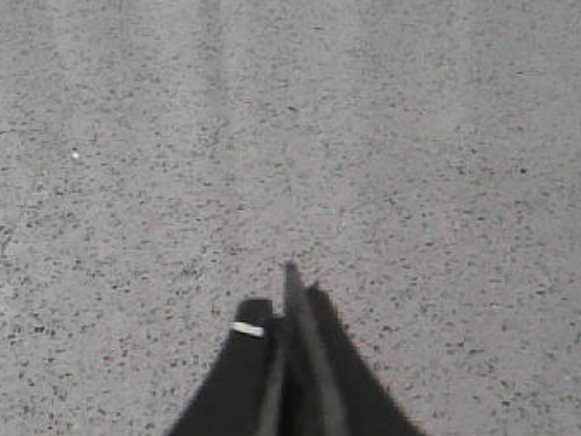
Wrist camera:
Q1. How far does the point at <19, 66> lie from the point of view of this shot (centimeters)? Tell me briefly.
A1. Close to 50.2 cm.

Q2. How far is the point at <90, 59> from me, looking through this camera (centimeters)? Tell me briefly.
A2. About 50.6 cm from the camera.

Q3. Estimate the distance from the camera to the point at <538, 49>. I need it in centimeters. Tell me briefly.
A3. 50.2 cm, roughly.

Q4. What's the distance to the point at <500, 181> from the camera position (centimeters)? Tell me briefly.
A4. The depth is 40.4 cm.

Q5. What's the spatial distance between the point at <500, 285> and the point at <538, 49> (centimeters)? Tell me briefly.
A5. Straight line: 20.6 cm.

Q6. camera to the point at <230, 362> distance pls
I need it in centimeters. Tell me briefly.
A6. Around 9.6 cm.

